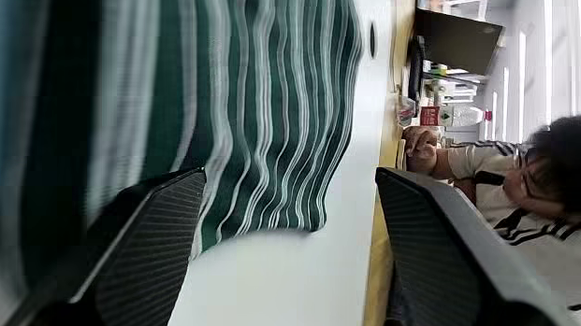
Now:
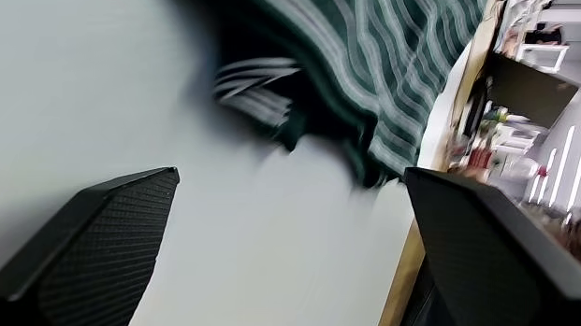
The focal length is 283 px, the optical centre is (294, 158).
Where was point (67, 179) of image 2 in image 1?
out of view
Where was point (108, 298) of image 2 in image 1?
on the gripper
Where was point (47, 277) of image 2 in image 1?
on the gripper
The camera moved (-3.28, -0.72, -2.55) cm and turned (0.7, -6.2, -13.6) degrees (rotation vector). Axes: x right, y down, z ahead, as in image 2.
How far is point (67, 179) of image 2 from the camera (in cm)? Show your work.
Same point in image 1: out of view, so can't triangulate
Depth ~ 8.2 cm
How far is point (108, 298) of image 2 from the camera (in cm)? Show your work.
Same point in image 1: it moves with the camera, so can't triangulate
Depth ~ 6.6 cm
